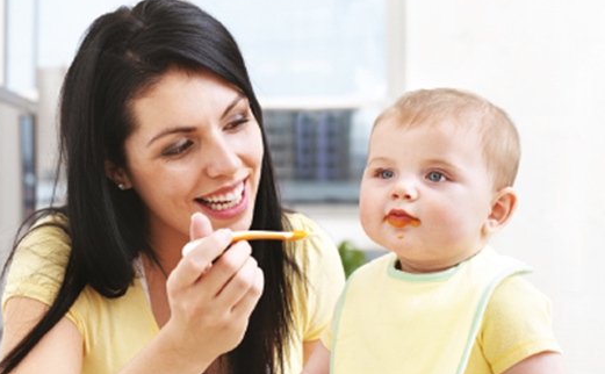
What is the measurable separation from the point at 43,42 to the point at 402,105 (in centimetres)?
267

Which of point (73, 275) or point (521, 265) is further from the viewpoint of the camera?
point (73, 275)

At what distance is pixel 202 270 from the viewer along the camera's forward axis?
72 centimetres

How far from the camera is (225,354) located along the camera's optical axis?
3.94ft

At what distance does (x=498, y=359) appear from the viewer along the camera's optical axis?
77cm

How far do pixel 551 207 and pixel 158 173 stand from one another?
226 cm

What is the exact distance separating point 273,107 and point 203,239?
2.40m

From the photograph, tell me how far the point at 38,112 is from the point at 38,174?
30 centimetres

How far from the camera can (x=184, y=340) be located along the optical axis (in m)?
0.79

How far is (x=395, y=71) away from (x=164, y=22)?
2.16 m

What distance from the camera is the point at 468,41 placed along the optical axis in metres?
2.85

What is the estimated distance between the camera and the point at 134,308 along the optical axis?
112cm

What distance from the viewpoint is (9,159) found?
2.59 metres

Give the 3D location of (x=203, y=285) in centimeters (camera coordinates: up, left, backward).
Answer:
(-12, 12, -75)

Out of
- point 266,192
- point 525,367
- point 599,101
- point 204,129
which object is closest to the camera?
point 525,367

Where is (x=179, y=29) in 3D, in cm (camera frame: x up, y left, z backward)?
(26, 21, -104)

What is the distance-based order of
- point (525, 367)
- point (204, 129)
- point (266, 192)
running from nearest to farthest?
point (525, 367), point (204, 129), point (266, 192)

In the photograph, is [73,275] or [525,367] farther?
[73,275]

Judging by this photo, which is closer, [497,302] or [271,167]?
[497,302]

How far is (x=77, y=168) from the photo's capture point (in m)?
1.08

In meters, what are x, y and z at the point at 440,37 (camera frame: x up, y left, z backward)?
(0.68, -0.63, -2.87)

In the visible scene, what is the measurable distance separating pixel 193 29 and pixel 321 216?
82.8 inches

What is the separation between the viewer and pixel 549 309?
80 centimetres
